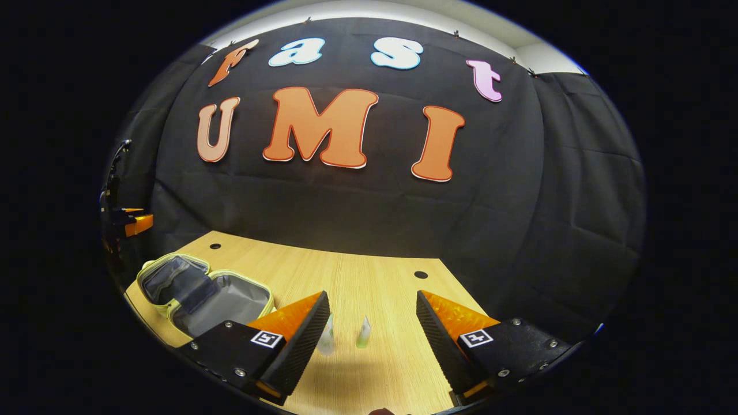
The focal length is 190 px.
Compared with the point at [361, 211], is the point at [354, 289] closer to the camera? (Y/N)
Y

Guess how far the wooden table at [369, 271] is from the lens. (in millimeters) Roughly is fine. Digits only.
604

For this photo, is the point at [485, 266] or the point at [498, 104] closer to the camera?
point at [498, 104]

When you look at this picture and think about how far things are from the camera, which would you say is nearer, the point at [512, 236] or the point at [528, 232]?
point at [528, 232]

